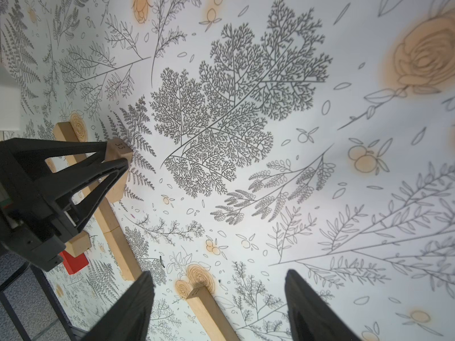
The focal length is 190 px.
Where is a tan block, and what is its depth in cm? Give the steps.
Pixel: (209, 314)
Endpoints: (201, 324), (221, 311)
Span in pixels = √((221 - 201)² + (324 - 311)²) = 24 px
Physical span ≈ 2.7 cm
Depth = focal length × physical span / span in pixels = 190 × 2.7 / 24 = 21.4 cm
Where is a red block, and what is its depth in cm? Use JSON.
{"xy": [74, 264], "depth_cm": 36.7}
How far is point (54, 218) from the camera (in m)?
0.15
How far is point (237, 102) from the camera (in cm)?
13.8
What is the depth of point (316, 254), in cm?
14.1
